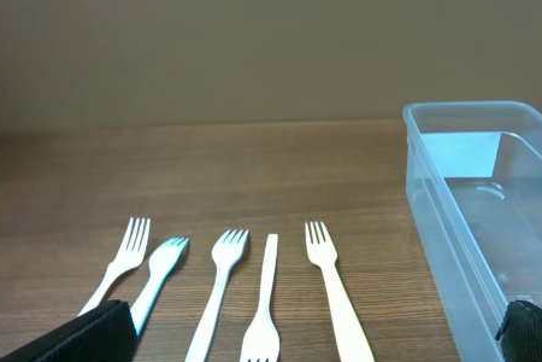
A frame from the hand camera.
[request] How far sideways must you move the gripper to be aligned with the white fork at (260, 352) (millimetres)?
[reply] left: 42 millimetres
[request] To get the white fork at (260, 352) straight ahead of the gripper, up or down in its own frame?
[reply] down
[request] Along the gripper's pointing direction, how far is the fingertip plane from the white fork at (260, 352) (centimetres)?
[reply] 12.3 centimetres
